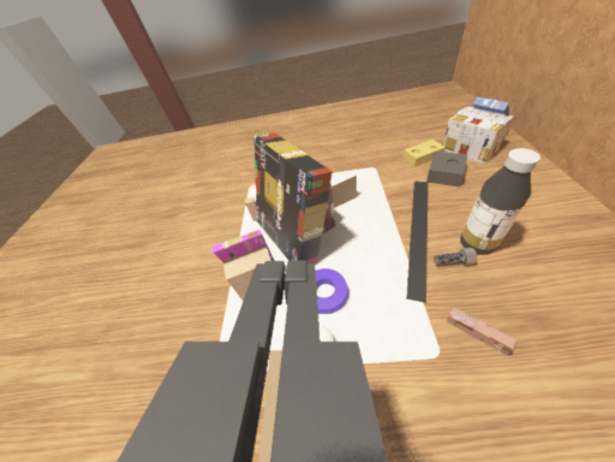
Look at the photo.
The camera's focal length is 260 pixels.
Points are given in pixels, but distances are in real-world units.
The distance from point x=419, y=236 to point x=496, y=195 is 14 centimeters.
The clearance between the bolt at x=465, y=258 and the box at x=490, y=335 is 7 centimeters.
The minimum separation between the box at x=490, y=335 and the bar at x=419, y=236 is 3 centimeters.
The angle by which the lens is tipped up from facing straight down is 42°.
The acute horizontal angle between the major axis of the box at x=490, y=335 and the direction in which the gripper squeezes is 40°.
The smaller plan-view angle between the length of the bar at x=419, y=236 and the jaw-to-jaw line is 73°.
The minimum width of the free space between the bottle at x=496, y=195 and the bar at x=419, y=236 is 5 centimeters.
